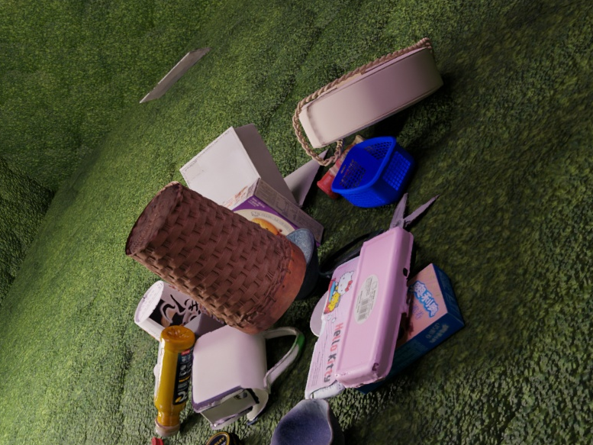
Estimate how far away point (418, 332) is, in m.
0.801
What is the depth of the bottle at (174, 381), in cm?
110.5
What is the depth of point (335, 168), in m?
1.111
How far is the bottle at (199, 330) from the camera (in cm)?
116.8
